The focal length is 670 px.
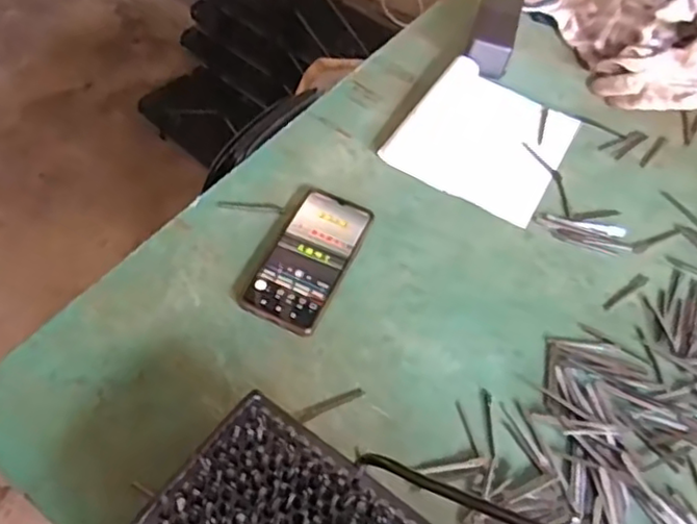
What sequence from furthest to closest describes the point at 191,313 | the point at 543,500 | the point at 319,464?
the point at 191,313 → the point at 543,500 → the point at 319,464

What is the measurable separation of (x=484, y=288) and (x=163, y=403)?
32.0 centimetres

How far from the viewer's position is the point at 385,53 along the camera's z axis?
34.88 inches

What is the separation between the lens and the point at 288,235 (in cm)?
66.4

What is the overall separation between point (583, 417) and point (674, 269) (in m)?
0.229

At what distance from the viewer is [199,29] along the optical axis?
153.8 centimetres

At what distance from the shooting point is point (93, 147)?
1.567 metres

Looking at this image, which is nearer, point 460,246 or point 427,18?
point 460,246

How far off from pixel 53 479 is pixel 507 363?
1.293 ft

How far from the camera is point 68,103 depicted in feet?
5.304

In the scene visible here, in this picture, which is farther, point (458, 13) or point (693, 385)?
point (458, 13)

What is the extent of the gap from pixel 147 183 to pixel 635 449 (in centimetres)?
124.3

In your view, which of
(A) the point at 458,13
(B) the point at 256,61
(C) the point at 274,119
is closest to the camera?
(C) the point at 274,119

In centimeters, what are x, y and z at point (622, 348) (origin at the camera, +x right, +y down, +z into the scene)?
(25.8, 8.2, 65.1)

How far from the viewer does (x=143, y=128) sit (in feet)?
5.298

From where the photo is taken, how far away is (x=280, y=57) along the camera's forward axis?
1.330m

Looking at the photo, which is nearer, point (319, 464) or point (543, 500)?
point (319, 464)

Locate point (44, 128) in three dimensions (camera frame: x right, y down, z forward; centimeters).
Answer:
(-73.6, -32.2, 157.8)

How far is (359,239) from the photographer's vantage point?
0.675 meters

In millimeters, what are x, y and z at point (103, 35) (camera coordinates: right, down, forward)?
(-680, -627, 1819)

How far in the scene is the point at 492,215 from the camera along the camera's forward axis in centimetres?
72.7

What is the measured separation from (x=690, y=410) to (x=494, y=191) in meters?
0.285

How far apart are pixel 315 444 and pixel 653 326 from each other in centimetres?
38.1
